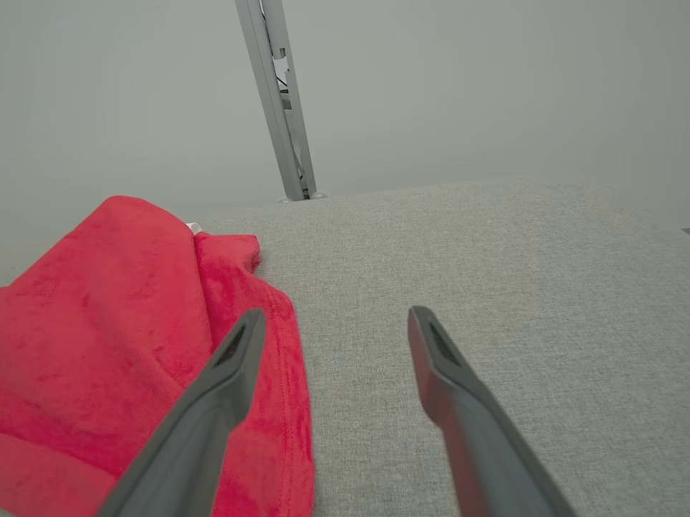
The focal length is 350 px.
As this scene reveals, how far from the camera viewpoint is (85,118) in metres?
0.655

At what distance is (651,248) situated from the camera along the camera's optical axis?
0.996 ft

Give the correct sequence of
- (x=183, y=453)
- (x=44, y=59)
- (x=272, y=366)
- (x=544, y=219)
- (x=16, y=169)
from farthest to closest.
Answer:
(x=16, y=169)
(x=44, y=59)
(x=544, y=219)
(x=272, y=366)
(x=183, y=453)

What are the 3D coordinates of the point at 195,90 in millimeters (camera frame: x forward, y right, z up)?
(637, -265, 298)

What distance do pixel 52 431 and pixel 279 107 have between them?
0.606 metres

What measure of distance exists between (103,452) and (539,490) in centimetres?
22.6

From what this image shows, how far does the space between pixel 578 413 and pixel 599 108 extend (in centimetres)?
66.6

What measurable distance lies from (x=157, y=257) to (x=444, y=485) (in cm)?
25.2

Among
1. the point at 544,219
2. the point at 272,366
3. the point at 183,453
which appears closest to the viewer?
the point at 183,453

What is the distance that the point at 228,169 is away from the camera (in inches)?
28.40

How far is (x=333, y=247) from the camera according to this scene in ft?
1.129

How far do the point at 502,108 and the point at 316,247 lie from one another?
510mm

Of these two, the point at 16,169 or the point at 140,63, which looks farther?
the point at 16,169

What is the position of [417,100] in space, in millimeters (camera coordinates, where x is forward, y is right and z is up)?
(658, 127, 282)

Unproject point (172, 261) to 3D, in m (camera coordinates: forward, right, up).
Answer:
(0.275, -0.137, -0.002)

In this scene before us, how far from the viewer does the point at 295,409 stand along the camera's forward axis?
0.202 m

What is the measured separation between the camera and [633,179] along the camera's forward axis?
72.5cm

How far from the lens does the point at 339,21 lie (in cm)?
59.4

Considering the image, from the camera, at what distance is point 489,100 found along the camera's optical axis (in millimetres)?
655

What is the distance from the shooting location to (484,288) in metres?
0.275

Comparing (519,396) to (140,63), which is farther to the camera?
(140,63)

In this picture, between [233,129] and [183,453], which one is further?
[233,129]

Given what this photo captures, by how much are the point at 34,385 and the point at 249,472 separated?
0.545 ft
